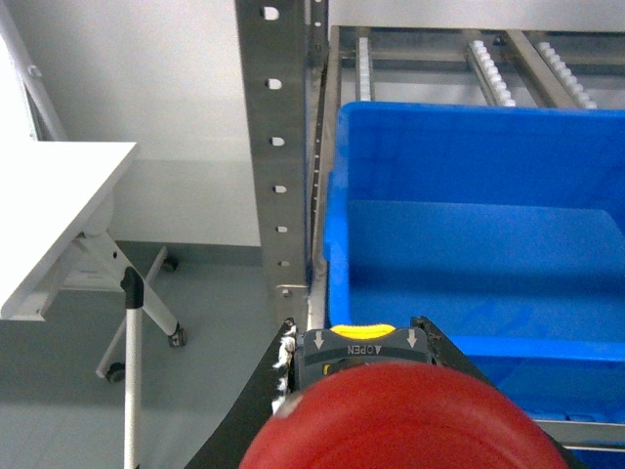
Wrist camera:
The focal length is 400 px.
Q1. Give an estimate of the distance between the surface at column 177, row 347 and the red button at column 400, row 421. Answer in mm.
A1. Close to 1441 mm.

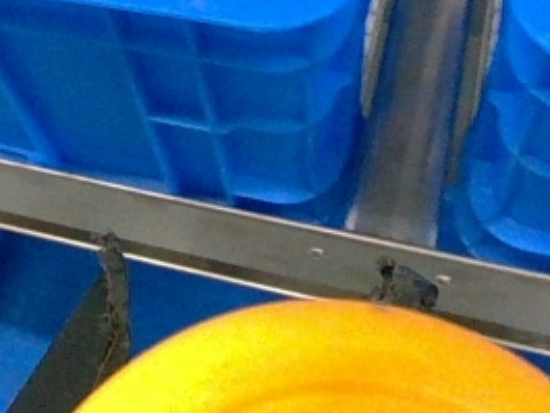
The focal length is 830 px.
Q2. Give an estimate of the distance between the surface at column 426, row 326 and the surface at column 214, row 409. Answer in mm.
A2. Close to 23 mm.

